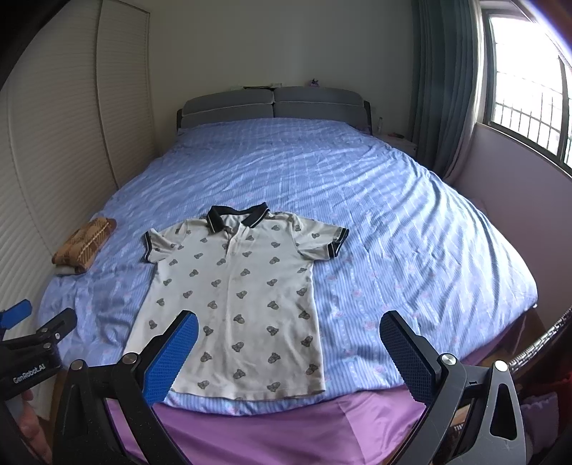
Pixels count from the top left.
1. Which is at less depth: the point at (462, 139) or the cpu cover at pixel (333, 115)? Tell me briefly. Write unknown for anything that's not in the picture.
unknown
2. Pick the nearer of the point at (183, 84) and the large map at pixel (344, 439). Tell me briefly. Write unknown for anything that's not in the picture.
unknown
3. Need depth of the point at (291, 180) from the camera. Tell me briefly.
That's 0.76 m.
4. What's farther from the viewpoint: the blue striped cover at pixel (393, 221) or the point at (237, 102)? Tell me briefly. Write unknown for anything that's not in the picture.
The point at (237, 102) is further.
